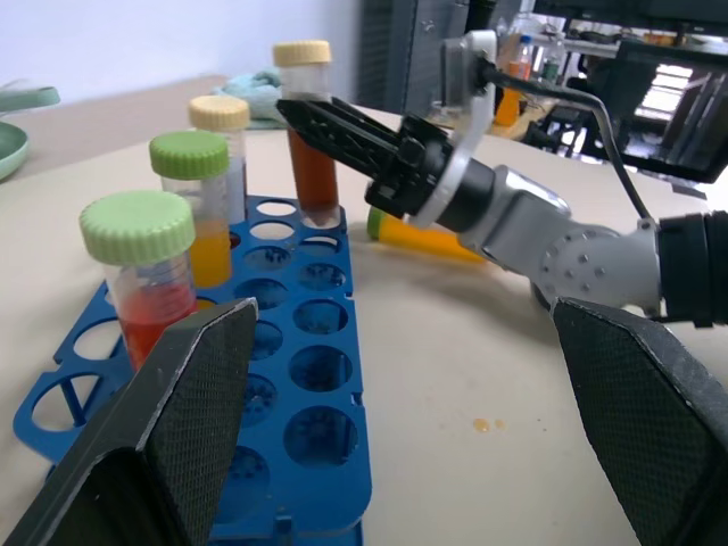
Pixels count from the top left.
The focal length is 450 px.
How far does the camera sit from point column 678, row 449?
6.2 cm

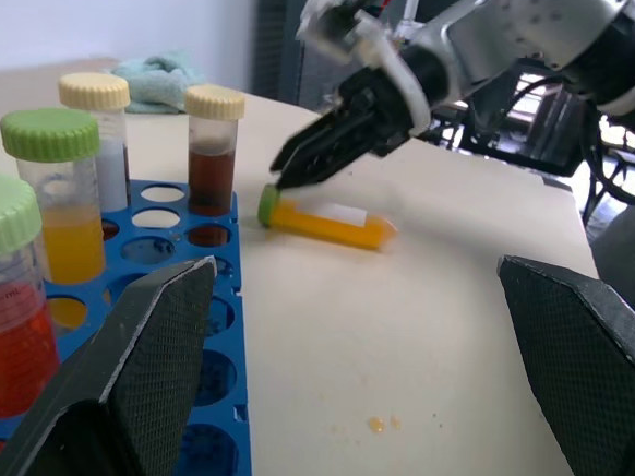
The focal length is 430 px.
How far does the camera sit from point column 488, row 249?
37.6 cm

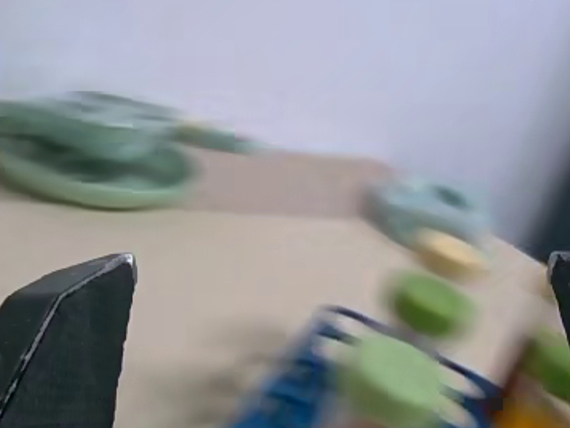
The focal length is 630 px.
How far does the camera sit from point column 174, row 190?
53.3 cm

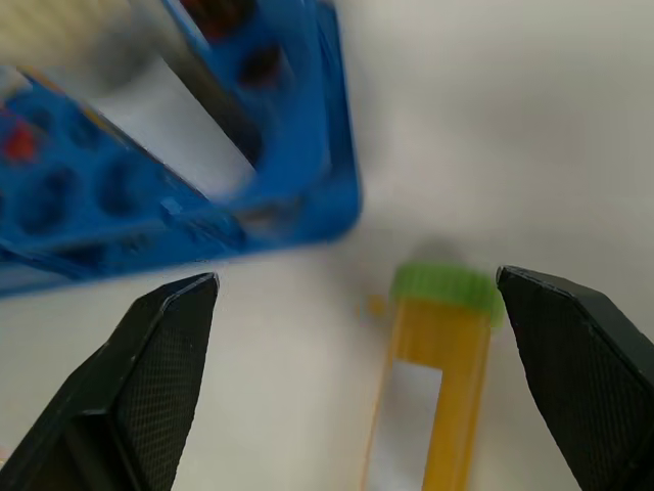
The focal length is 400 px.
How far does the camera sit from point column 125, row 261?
17.5 cm

